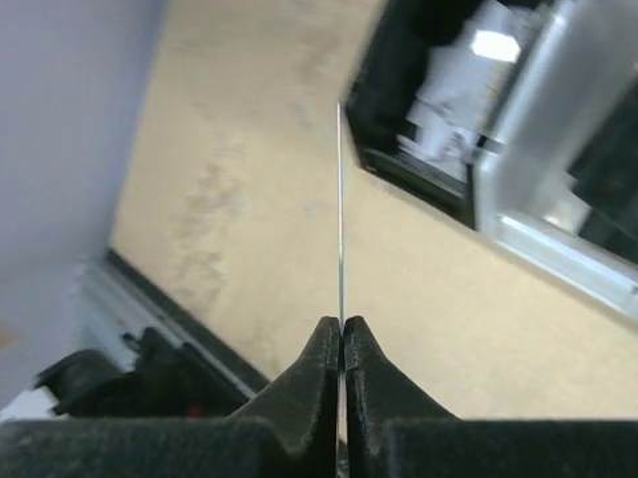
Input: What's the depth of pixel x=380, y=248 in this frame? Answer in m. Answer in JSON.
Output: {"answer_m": 0.450}
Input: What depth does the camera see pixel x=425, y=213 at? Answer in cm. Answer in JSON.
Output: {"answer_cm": 42.2}
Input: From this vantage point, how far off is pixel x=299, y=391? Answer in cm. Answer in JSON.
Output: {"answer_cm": 9.0}
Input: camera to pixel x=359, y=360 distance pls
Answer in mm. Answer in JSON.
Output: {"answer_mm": 106}
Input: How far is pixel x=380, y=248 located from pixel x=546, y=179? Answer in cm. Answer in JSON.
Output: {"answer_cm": 14.8}
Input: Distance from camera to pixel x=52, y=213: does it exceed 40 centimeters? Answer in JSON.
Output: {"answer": true}
